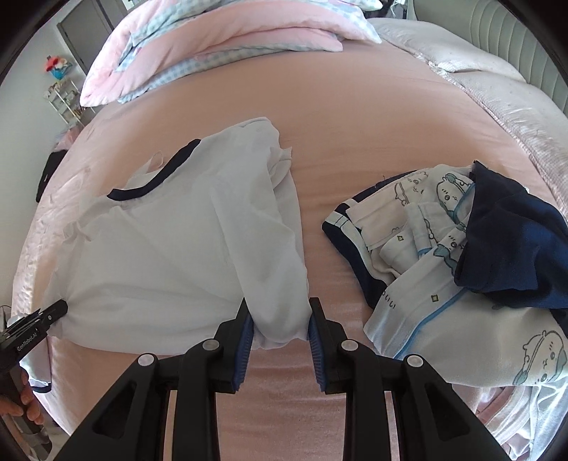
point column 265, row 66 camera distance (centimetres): 37
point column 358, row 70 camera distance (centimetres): 30
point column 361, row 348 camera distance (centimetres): 7
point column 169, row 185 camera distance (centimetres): 22
